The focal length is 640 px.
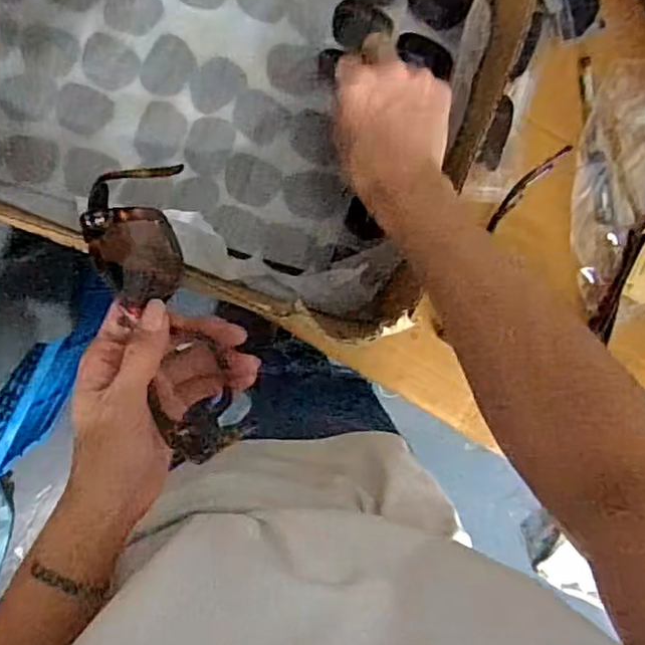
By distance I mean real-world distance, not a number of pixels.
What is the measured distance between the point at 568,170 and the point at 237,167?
0.288 meters

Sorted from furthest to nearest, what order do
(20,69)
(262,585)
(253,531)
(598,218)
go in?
1. (598,218)
2. (20,69)
3. (253,531)
4. (262,585)

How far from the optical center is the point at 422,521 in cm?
46.2

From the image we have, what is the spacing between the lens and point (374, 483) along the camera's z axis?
467 mm

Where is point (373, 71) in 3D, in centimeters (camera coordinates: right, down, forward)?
(3.0, -17.2, 45.4)

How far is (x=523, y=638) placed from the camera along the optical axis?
0.295 meters

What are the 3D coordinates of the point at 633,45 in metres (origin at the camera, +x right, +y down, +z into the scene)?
(0.258, -0.237, 0.608)

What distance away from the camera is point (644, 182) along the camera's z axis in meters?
0.624

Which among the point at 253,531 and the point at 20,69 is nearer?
the point at 253,531

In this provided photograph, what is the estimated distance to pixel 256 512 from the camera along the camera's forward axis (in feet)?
1.274

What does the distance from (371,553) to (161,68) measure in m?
0.420

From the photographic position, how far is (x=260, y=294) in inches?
21.67

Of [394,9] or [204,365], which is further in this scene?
[394,9]

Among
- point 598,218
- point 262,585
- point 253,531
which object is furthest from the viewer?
point 598,218

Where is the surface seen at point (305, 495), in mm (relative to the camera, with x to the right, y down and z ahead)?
(-15, 118, 435)

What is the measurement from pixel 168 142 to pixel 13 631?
15.32 inches

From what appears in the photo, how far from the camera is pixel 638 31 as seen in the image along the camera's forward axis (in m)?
0.606

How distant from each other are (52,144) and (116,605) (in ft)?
1.244

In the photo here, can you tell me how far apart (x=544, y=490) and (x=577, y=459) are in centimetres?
2.8

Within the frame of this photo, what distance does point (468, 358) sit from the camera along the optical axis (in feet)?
1.391

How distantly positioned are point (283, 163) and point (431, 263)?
0.185m

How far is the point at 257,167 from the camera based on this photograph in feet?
1.811

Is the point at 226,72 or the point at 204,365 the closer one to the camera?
the point at 204,365
